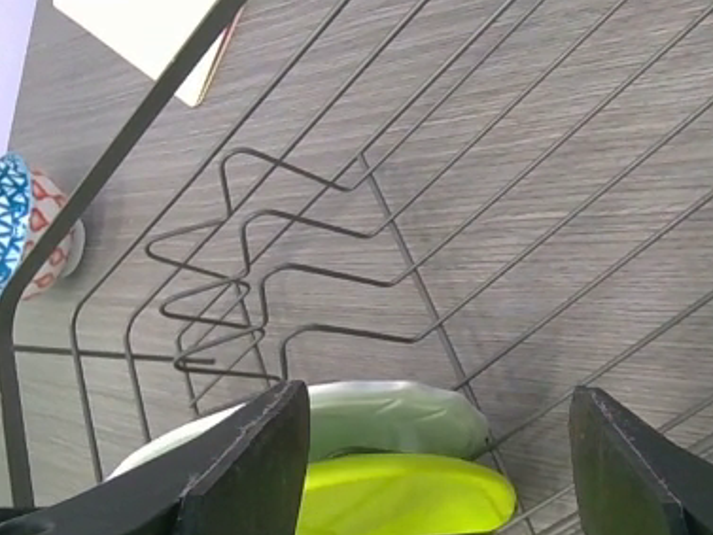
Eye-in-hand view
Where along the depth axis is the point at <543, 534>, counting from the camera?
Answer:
28.1 cm
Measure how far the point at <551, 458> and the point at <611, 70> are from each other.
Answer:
16.5 cm
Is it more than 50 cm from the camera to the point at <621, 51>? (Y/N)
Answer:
N
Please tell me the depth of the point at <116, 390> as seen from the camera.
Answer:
53.5 cm
